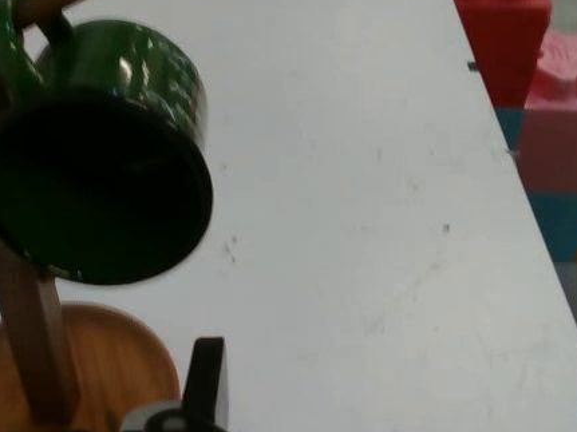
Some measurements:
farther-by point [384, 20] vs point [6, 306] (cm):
43.1
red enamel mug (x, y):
not in frame
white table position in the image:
[362, 166]
